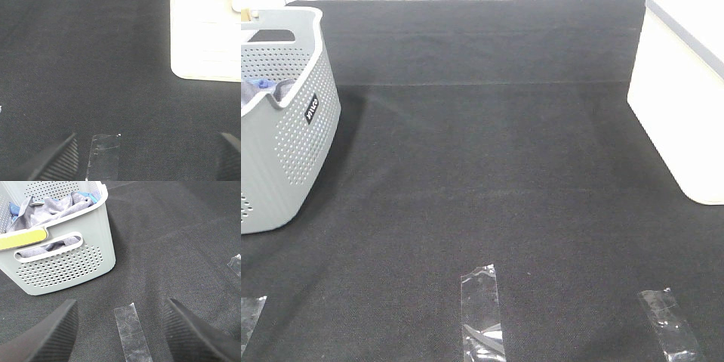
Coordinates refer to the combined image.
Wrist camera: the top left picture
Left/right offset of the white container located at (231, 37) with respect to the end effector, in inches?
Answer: 5.5 in to the right
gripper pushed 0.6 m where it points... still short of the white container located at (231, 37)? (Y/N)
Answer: N
